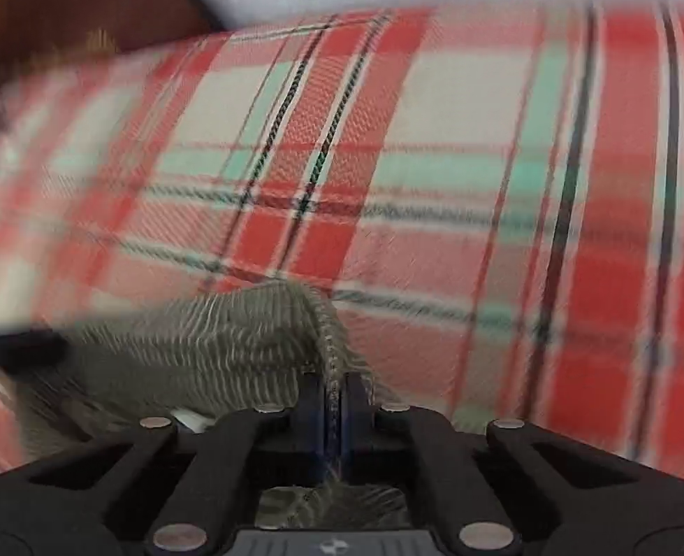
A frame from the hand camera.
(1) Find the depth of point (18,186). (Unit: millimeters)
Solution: 521 mm.
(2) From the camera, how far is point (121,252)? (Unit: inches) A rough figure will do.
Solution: 14 in.
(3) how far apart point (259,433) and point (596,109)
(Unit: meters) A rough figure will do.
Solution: 0.23 m.
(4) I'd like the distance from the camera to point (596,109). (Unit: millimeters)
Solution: 233 mm.
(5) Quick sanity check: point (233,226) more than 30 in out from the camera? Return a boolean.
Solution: False
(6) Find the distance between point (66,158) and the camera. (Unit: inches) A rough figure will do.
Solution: 19 in.
